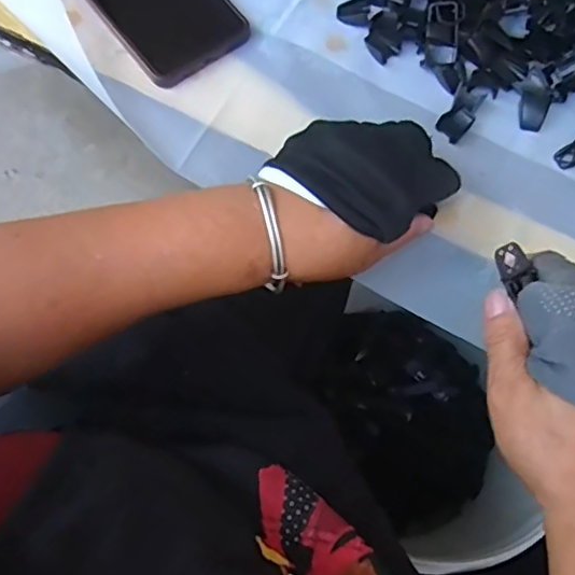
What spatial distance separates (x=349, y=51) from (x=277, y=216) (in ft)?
0.56

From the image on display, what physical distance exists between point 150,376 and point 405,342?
41.8 centimetres

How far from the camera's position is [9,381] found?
1.077ft

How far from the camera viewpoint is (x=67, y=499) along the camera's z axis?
0.22m

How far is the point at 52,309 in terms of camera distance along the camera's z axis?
312 mm

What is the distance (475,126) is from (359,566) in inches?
11.25

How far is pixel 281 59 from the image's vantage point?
439 mm

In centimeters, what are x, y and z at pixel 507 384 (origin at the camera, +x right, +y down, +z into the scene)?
(10.4, 4.6, 30.5)

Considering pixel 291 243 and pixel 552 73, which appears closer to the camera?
pixel 291 243

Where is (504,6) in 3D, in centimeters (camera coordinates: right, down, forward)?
(14.7, -19.0, 44.1)

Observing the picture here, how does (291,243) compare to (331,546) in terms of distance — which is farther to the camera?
(291,243)

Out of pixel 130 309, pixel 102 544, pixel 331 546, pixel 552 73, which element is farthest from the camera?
pixel 552 73

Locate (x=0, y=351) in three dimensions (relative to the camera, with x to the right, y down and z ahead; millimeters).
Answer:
(-138, 31, 310)

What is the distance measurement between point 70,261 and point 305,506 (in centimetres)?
16.2

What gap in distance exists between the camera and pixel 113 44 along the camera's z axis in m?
0.45

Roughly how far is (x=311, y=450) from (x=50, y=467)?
193mm

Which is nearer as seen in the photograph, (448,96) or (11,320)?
(11,320)

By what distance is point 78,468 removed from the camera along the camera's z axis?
0.774 ft

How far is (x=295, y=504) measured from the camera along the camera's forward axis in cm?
30.0

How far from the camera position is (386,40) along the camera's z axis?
17.63 inches

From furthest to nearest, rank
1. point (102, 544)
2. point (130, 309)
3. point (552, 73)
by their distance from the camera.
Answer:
point (552, 73) > point (130, 309) > point (102, 544)

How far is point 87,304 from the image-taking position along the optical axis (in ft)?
1.04

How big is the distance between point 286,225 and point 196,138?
125 millimetres
